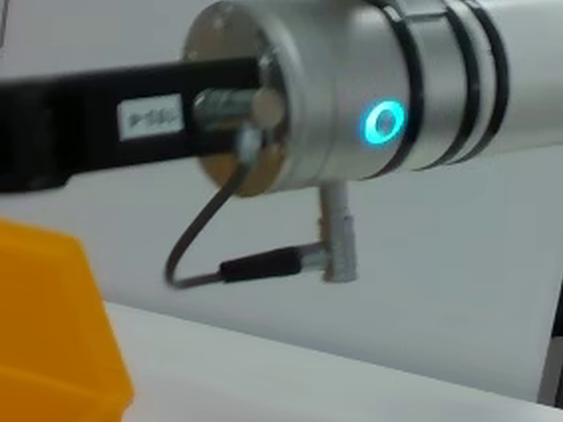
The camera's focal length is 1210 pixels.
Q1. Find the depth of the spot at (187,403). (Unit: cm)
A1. 67.2

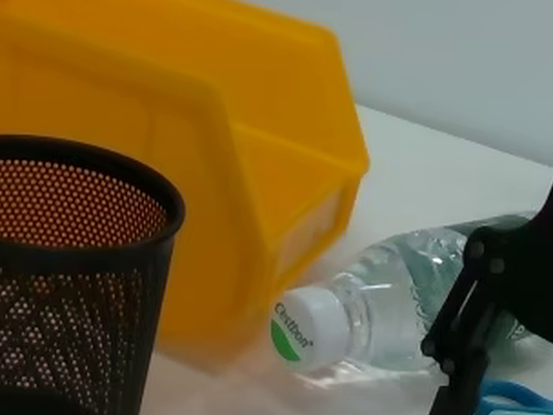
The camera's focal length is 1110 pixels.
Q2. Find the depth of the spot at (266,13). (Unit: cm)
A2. 53.8

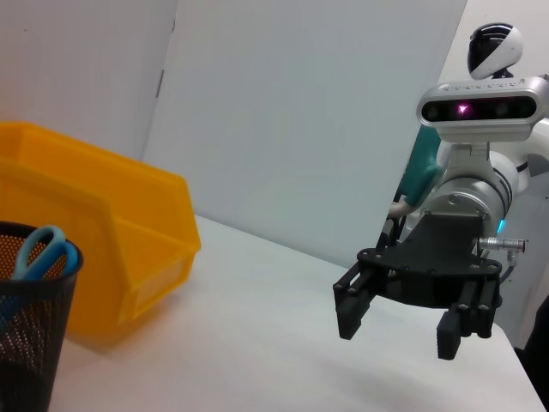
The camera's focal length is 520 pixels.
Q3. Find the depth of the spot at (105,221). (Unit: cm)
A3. 38.5

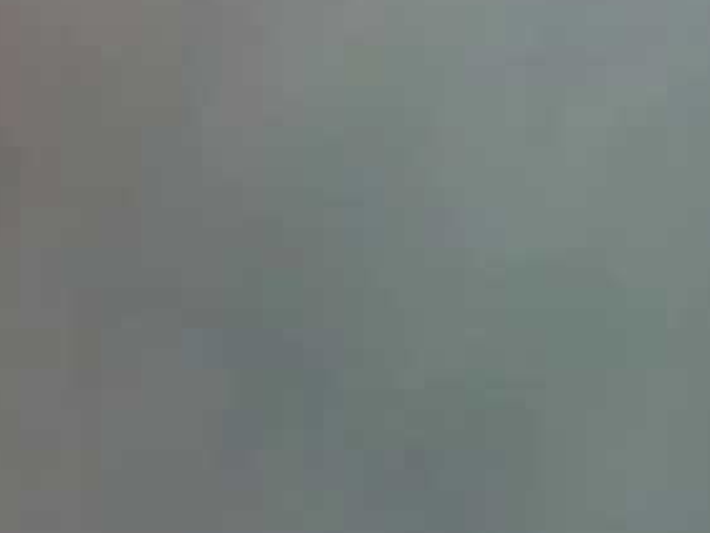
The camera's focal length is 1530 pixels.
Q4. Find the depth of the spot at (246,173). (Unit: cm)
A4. 20.5

